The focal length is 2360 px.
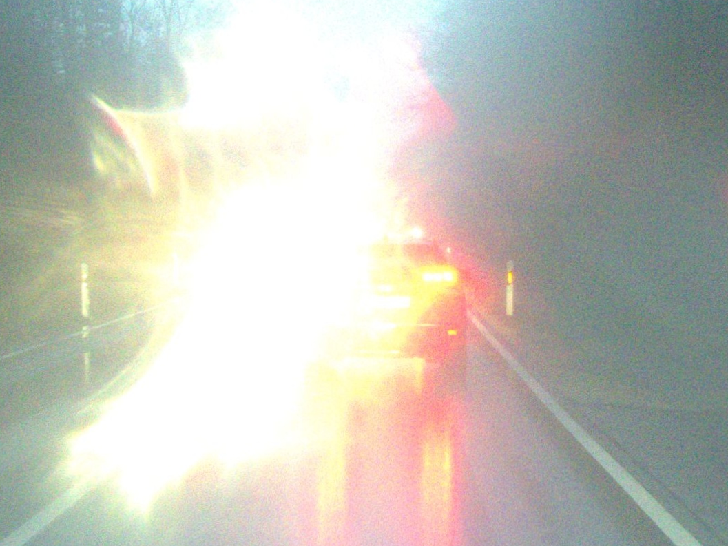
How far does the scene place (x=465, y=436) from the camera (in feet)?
79.0

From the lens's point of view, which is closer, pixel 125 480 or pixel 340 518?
pixel 125 480

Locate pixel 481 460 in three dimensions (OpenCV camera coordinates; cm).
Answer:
(119, 190, 2403)

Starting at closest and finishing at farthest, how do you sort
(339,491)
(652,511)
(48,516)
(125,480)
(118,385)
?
(48,516) < (652,511) < (125,480) < (339,491) < (118,385)

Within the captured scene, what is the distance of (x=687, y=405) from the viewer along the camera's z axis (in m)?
23.4

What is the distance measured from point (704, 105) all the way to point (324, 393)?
39118 millimetres

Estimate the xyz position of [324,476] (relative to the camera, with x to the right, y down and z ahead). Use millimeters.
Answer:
(-399, 2044, 23876)

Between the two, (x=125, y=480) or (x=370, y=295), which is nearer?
(x=125, y=480)

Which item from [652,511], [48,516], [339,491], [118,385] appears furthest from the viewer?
[118,385]

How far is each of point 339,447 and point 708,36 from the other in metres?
39.5

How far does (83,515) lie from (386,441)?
36.4 feet

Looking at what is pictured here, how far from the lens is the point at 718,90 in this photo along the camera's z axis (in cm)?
6160

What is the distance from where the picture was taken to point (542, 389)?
2395cm

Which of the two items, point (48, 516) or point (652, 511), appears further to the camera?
point (652, 511)

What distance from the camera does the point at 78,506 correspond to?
44.7 ft

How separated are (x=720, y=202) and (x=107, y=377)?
72.7 feet

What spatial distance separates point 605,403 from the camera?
77.9 ft

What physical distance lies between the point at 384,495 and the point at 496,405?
146 centimetres

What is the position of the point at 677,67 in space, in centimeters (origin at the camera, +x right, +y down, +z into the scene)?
(815, -530, 6116)

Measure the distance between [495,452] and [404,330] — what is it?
1.55m

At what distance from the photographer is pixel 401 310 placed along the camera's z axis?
944 inches

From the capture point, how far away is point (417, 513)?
24.0 meters

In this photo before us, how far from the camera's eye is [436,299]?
23986 mm
